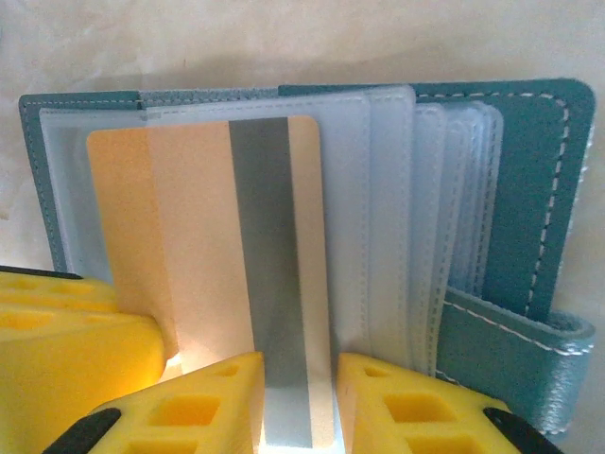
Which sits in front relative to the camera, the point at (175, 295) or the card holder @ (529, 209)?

the card holder @ (529, 209)

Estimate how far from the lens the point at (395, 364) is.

about 82 millimetres

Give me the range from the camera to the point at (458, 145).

about 68 millimetres

